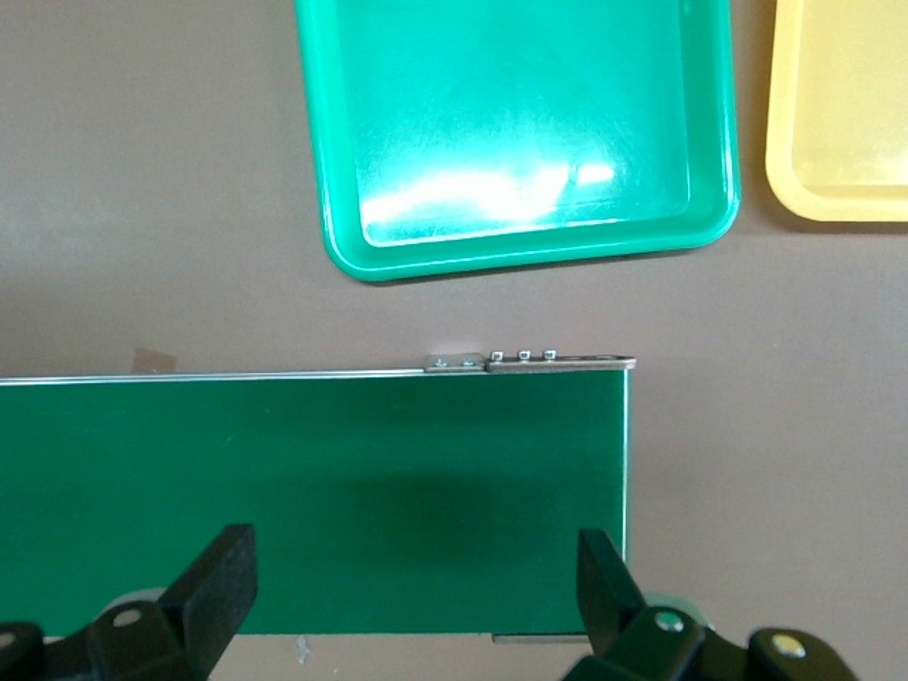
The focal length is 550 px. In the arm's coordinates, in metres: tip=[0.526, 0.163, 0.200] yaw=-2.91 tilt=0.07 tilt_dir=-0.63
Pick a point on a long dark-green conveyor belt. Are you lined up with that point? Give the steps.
Long dark-green conveyor belt: at (312, 468)
Going straight down, the gripper lands at: (446, 436)
Error right in the image ≈ -0.073 m
Error up in the image ≈ -0.018 m
Image right, in the arm's axes = (cos(yaw), sin(yaw)) = (cos(-2.91), sin(-2.91)) = (-0.973, -0.230)
Image up, in the arm's axes = (-sin(yaw), cos(yaw)) = (0.230, -0.973)
Move = error right * image right + error up * image up = -0.073 * (-0.973, -0.230) + (-0.018) * (0.230, -0.973) = (0.067, 0.034) m
Goal = tip + move = (0.526, 0.163) + (0.067, 0.034) = (0.593, 0.197) m
Distance to move = sqrt(0.067^2 + 0.034^2) = 0.075 m
Lined up (within 0.02 m)? 0.075 >= 0.02, so no
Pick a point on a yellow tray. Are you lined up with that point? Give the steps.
Yellow tray: at (776, 158)
Going straight down, the gripper lands at: (446, 436)
Error right in the image ≈ 0.194 m
Error up in the image ≈ 0.157 m
Image right, in the arm's axes = (cos(yaw), sin(yaw)) = (cos(-2.91), sin(-2.91)) = (-0.973, -0.230)
Image up, in the arm's axes = (-sin(yaw), cos(yaw)) = (0.230, -0.973)
Move = error right * image right + error up * image up = 0.194 * (-0.973, -0.230) + 0.157 * (0.230, -0.973) = (-0.153, -0.197) m
Goal = tip + move = (0.526, 0.163) + (-0.153, -0.197) = (0.373, -0.034) m
Distance to move = sqrt((-0.153)^2 + (-0.197)^2) = 0.249 m
Lined up (within 0.02 m)? 0.249 >= 0.02, so no
